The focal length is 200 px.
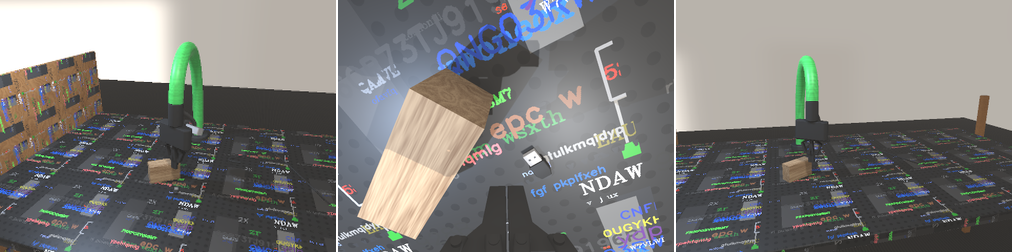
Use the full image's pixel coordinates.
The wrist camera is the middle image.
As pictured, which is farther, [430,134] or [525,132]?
[525,132]

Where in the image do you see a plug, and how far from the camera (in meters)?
[537, 164], 0.177 meters

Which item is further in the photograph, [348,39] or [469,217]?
[469,217]

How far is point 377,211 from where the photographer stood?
0.132m

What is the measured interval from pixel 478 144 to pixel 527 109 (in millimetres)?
53

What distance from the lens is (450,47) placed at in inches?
5.74

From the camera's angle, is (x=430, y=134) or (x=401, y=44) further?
(x=401, y=44)

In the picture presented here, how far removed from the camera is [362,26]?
14.2 cm

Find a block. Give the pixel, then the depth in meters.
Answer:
(425, 151), 0.112 meters

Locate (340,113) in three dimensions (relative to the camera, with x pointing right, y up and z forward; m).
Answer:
(-0.138, 0.010, 0.170)

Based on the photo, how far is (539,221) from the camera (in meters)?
0.217

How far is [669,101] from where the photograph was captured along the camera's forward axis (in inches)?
6.23

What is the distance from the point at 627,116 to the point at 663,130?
35mm

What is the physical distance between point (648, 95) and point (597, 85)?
0.135 ft

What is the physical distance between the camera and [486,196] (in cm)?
20.4

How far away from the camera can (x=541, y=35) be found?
0.141 metres

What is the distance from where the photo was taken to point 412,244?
0.238m

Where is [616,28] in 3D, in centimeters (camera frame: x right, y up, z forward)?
(7.5, 6.6, 13.8)

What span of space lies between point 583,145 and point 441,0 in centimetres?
15.3
